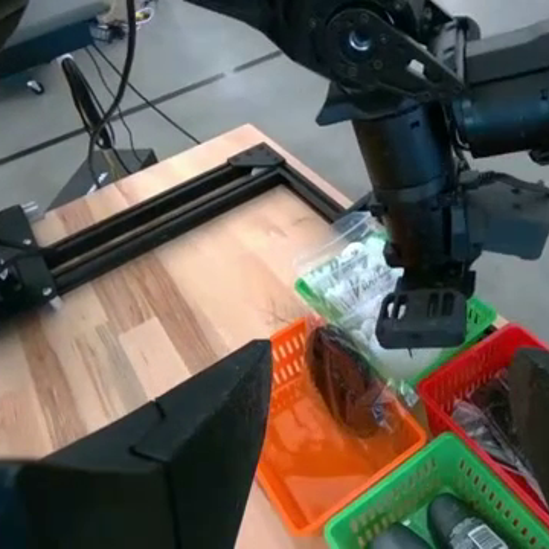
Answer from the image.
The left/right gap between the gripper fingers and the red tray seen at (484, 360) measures 0.103 m to the right.
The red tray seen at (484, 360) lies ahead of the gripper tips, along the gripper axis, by 0.254 m.
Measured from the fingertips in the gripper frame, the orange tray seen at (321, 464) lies 0.029 m to the left, 0.227 m down and 0.224 m forward.
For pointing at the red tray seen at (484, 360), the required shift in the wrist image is down.
